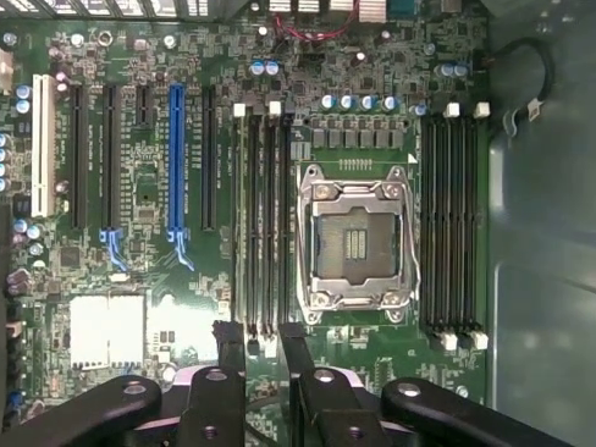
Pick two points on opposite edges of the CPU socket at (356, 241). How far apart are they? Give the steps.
True size ~ 8.3 cm
Endpoints: (356, 181), (358, 310)
Size in the image = sqrt((358 - 356)**2 + (310 - 181)**2) = 129 px
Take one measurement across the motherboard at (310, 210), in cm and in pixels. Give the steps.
True size ~ 30.6 cm
Endpoints: (16, 218), (483, 206)
Size in the image = sqrt((483 - 16)**2 + (218 - 206)**2) = 467 px
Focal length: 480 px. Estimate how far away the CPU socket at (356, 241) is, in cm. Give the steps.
Distance from the camera = focal length * true size / size in the image = 480 * 8.3 / 129 = 30.9 cm
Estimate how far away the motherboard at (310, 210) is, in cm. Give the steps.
Distance from the camera = focal length * true size / size in the image = 480 * 30.6 / 467 = 31.5 cm
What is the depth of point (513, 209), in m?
0.30
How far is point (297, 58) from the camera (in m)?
0.32
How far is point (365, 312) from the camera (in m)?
0.32
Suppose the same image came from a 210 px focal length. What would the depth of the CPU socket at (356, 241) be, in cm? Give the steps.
Distance from the camera = focal length * true size / size in the image = 210 * 8.3 / 129 = 13.5 cm
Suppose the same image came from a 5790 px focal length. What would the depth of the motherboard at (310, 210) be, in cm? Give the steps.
Distance from the camera = focal length * true size / size in the image = 5790 * 30.6 / 467 = 379.4 cm
